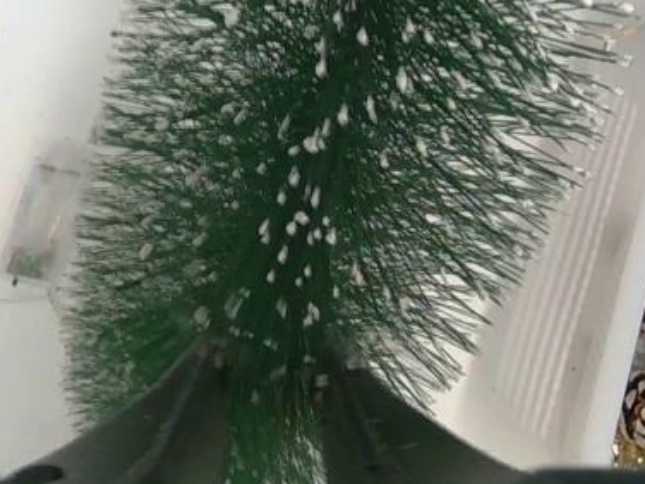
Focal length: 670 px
In camera coordinates, the point at x=640, y=181 has a depth of 47.9 cm.
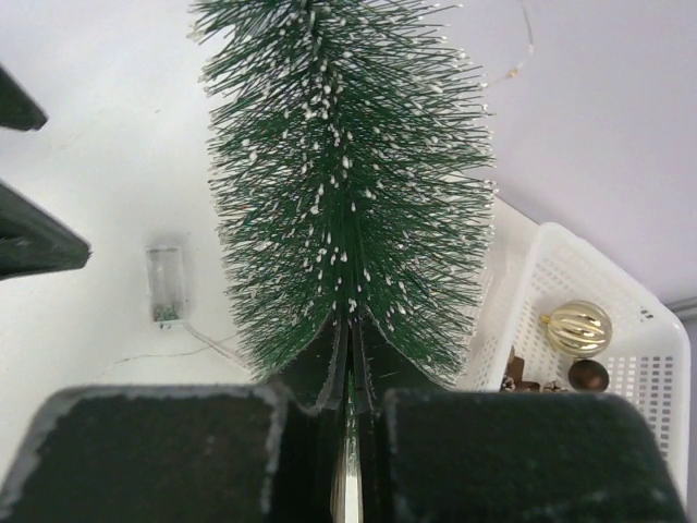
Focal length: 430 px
In camera coordinates, the point at x=146, y=375 has a depth of 38.8 cm.
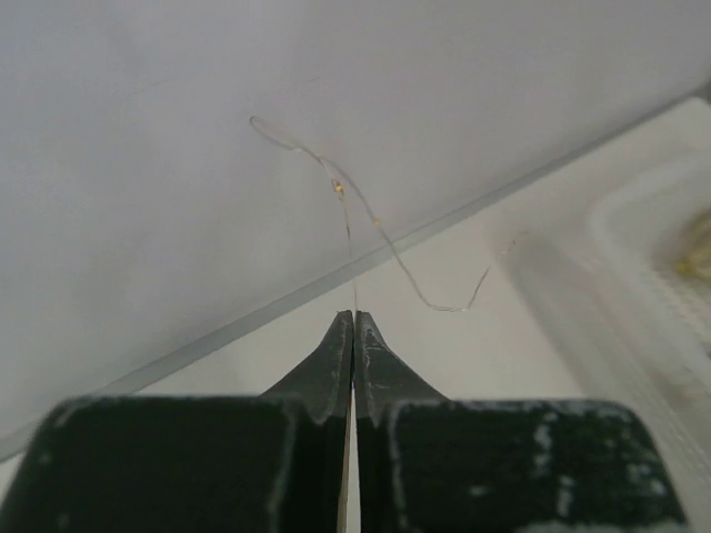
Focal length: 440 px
In camera coordinates, the point at x=50, y=370 has a depth of 37.5 cm.
